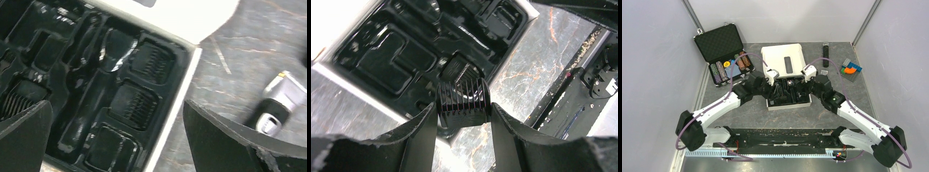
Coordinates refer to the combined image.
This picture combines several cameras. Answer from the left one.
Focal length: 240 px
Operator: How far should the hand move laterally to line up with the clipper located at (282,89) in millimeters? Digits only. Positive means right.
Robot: 224
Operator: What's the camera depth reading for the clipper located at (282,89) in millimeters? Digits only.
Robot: 317
